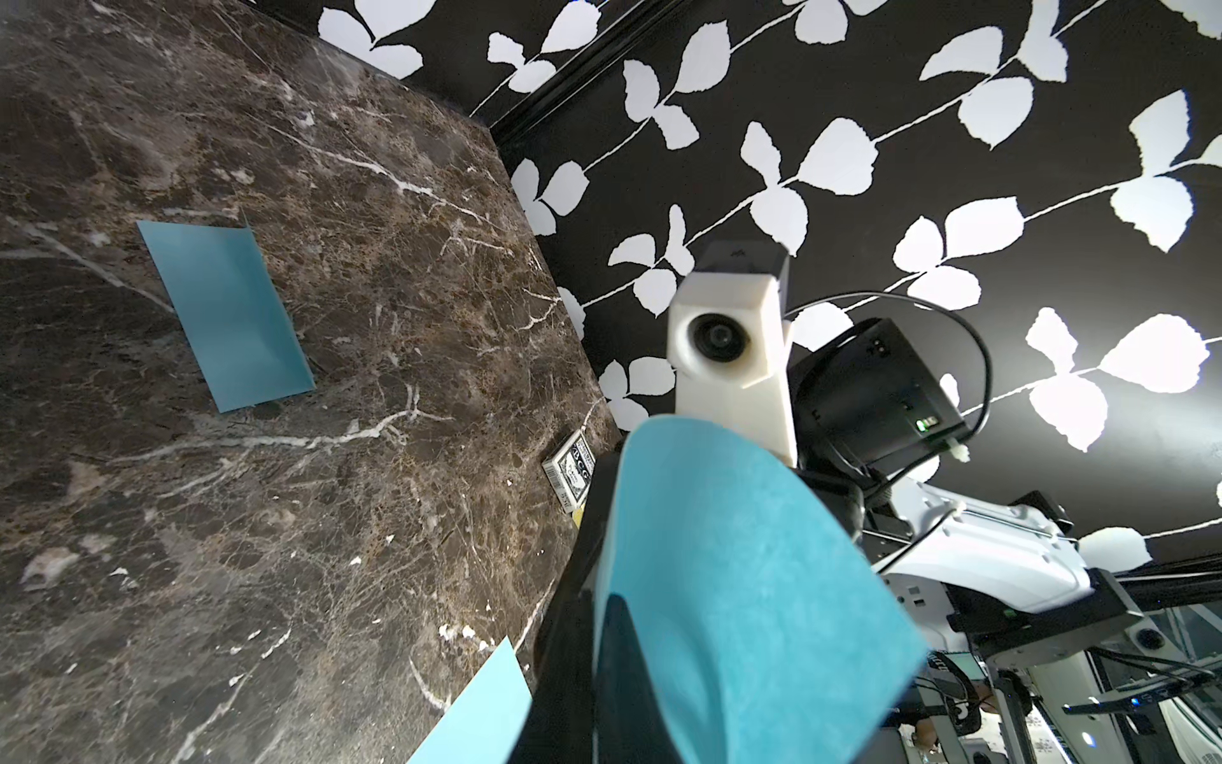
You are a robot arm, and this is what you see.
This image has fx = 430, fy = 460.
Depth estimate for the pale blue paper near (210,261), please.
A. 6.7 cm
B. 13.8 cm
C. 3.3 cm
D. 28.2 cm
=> D
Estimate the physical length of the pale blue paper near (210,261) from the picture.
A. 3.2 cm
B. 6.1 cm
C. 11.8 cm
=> C
